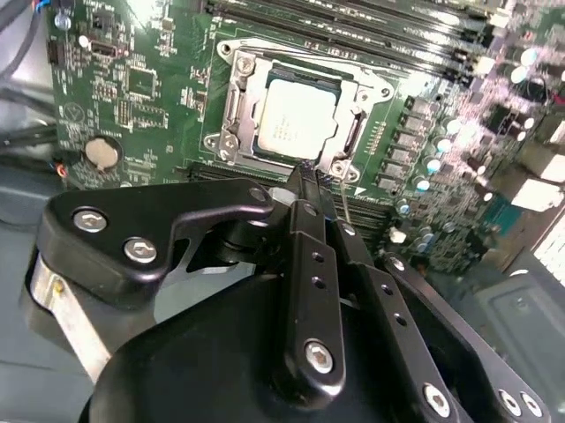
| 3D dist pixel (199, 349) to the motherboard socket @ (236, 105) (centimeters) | 16.5 |
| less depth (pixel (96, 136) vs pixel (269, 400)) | pixel (269, 400) |
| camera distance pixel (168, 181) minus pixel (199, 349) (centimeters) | 17.5 |
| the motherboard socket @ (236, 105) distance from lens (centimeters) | 20.2 |
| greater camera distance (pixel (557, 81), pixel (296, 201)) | pixel (557, 81) |
